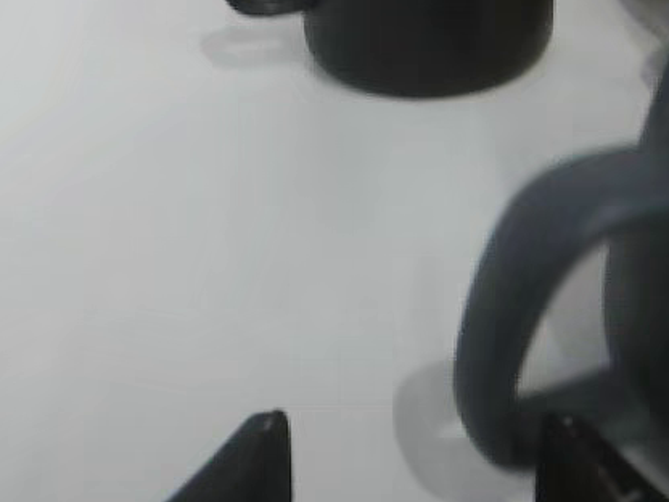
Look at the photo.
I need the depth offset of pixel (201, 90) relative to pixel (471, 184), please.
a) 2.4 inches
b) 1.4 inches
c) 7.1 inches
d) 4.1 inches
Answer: a) 2.4 inches
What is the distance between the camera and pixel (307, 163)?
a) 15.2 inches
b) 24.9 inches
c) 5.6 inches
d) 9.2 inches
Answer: d) 9.2 inches
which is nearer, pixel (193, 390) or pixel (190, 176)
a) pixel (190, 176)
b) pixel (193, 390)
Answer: b) pixel (193, 390)
